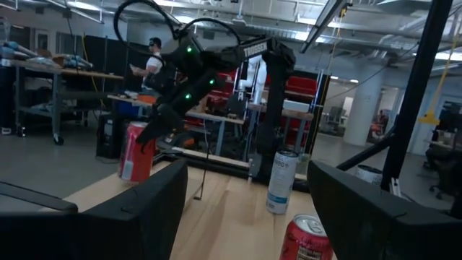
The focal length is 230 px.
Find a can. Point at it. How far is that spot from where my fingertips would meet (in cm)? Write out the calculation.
Where the fingertips would meet: pixel (254, 173), depth ≈ 11.0 cm
Can: pixel (133, 151), depth ≈ 47.4 cm
Forward = object depth − fingertip depth = 47.4 − 11.0 = 36.4 cm
Right of the fingertips ≈ -21.1 cm
Down from the fingertips ≈ 1.9 cm
Total distance = √(forward² + right² + down²) = √(36.4² + (-21.1)² + 1.9²) = 42.1 cm
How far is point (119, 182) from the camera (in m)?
0.504
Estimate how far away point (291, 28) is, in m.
4.729
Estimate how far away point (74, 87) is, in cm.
367.3
